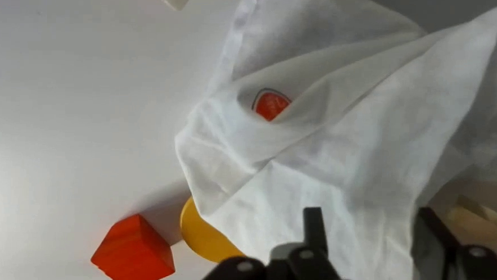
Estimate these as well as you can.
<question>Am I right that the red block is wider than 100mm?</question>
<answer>no</answer>
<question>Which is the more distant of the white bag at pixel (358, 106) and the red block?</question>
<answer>the red block</answer>
